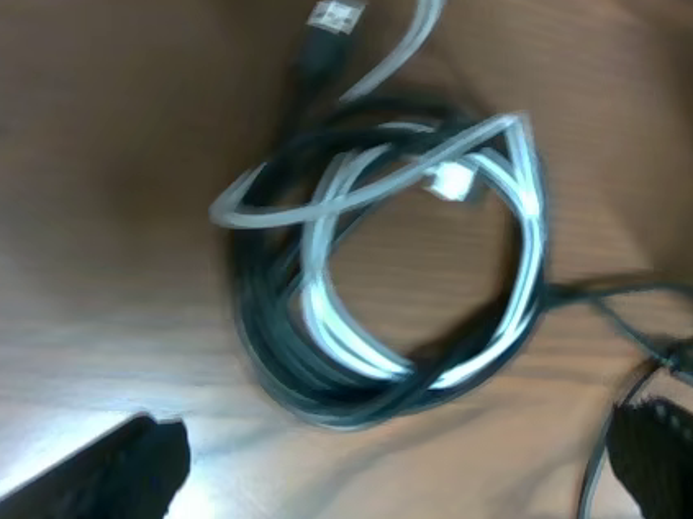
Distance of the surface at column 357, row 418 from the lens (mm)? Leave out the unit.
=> 198
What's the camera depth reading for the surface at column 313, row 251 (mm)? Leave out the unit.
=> 192
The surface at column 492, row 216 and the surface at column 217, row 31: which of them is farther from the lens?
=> surface at column 492, row 216
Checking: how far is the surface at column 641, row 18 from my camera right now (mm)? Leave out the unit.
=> 242
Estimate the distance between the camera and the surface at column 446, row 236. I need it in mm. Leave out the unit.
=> 210
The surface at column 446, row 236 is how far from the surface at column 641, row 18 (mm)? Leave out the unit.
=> 152
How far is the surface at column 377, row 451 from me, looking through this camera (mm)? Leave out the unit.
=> 203
